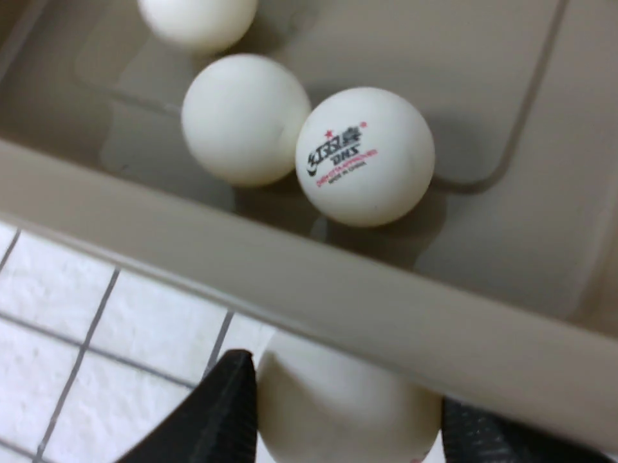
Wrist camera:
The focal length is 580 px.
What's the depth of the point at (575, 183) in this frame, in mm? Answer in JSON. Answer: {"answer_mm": 183}
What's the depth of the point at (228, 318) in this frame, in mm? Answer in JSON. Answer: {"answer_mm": 204}
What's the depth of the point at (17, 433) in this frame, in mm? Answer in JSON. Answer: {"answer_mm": 208}
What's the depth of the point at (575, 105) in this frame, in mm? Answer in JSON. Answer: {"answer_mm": 193}
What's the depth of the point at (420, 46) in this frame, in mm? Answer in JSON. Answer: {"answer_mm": 211}
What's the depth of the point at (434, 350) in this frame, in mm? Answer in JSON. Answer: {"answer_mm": 92}
